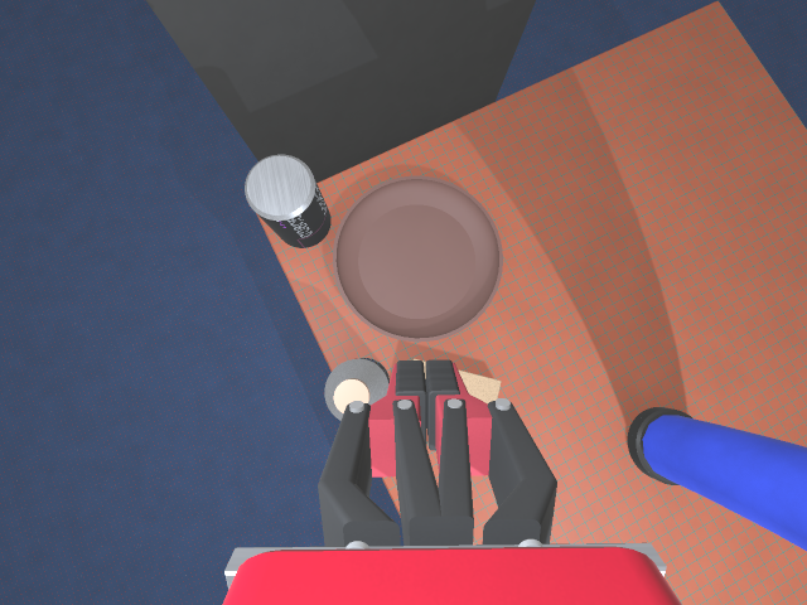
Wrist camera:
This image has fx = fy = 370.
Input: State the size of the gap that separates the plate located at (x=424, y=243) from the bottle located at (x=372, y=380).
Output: 3.3 cm
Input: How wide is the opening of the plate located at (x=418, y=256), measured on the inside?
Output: 20.7 cm
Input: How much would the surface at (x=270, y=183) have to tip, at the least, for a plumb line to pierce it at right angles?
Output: 0 deg
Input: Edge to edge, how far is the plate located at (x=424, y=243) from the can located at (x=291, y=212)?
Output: 1.5 cm
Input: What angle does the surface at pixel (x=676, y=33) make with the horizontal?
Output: 0 deg
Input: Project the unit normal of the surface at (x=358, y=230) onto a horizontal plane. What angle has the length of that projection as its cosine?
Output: 63 deg
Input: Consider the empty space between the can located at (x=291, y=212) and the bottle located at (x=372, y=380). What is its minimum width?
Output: 15.9 cm
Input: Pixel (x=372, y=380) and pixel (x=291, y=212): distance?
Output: 19.1 cm
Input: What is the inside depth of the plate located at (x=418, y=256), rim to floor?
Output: 2.2 cm
